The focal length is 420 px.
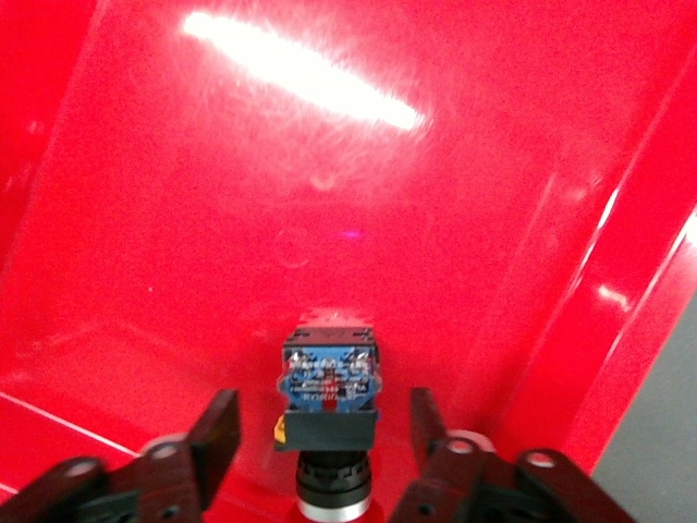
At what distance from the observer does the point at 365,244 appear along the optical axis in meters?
0.17

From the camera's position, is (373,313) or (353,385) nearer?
(353,385)

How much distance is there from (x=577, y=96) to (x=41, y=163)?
0.22 meters

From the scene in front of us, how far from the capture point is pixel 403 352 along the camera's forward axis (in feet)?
0.57

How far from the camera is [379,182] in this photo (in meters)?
0.17

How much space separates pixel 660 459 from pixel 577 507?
0.414 ft

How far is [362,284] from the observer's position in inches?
6.81

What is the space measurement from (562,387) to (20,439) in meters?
0.21

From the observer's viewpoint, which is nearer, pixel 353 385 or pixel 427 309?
pixel 353 385

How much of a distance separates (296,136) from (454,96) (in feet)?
0.21

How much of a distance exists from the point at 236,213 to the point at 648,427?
0.637 ft

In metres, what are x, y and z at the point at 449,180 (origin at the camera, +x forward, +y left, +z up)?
(0.168, -0.039, 0.034)

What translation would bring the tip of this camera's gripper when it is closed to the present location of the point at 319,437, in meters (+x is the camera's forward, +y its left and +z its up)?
(-0.016, 0.001, 0.002)

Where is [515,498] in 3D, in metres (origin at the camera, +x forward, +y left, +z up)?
(0.101, -0.039, -0.056)

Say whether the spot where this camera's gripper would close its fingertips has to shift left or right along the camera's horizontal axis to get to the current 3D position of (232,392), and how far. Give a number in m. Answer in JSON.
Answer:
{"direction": "left", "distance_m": 0.033}

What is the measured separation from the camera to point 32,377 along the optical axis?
18.2 centimetres

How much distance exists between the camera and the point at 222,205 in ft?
0.56

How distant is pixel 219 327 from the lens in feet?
0.58

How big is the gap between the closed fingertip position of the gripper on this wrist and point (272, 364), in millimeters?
34

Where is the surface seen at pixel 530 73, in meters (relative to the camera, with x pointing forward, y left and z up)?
(0.162, -0.069, 0.075)

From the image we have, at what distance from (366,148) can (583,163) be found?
86 mm

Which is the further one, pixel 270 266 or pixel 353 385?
pixel 270 266

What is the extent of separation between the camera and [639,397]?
17.6cm

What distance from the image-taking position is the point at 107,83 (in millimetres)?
168

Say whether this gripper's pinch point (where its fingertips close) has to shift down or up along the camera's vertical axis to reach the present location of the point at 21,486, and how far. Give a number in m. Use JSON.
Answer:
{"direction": "down", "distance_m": 0.021}
